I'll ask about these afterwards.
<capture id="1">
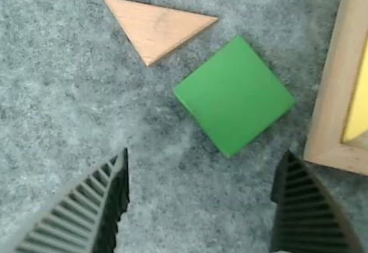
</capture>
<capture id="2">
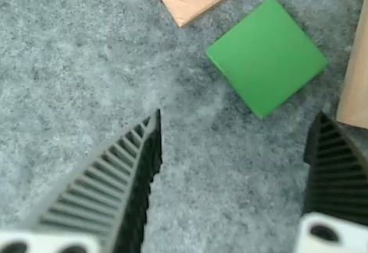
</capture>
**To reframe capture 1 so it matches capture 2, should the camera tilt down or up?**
down

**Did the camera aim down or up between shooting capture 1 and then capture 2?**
down

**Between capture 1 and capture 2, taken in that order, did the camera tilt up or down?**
down

